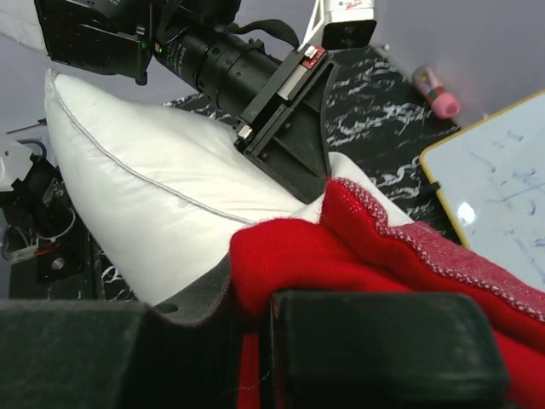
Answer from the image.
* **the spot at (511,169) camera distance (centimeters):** 48.4
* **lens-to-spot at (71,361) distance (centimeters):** 2.9
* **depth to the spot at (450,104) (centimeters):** 63.9
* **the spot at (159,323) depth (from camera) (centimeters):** 4.1
